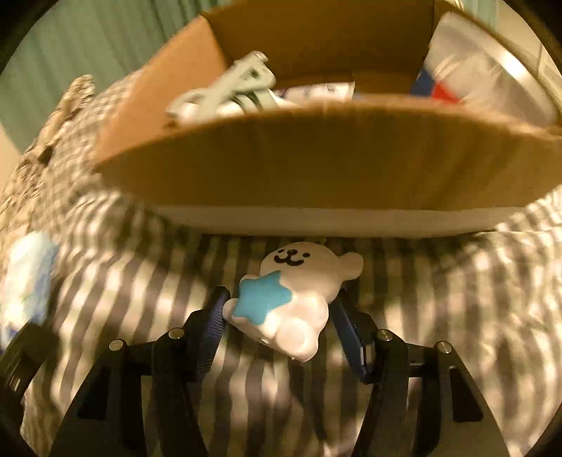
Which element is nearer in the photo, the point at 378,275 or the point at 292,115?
the point at 292,115

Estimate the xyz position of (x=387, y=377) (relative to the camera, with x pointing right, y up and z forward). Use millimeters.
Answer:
(34, -45, 52)

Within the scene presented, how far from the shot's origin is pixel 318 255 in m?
0.100

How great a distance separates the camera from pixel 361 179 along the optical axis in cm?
4.8

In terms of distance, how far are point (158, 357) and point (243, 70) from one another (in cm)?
14.6

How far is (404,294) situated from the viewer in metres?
0.103

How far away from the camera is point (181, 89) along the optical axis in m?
0.104

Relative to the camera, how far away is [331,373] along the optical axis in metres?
0.095

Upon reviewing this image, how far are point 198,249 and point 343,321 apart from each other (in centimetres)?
9.3

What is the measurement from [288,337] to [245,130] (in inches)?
2.79

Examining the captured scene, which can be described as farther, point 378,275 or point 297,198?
point 378,275

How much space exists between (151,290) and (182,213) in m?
0.053

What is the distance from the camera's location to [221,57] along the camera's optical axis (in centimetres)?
13.7

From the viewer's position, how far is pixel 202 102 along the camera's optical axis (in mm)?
88

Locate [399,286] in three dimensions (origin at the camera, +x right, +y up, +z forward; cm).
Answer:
(6.7, -2.9, 10.7)

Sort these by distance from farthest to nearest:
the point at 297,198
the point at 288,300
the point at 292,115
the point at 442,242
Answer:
the point at 442,242 → the point at 288,300 → the point at 297,198 → the point at 292,115

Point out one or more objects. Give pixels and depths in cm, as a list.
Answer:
- box [316, 172]: 4.8 cm
- toy [292, 298]: 8.3 cm

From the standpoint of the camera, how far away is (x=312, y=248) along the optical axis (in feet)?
0.343
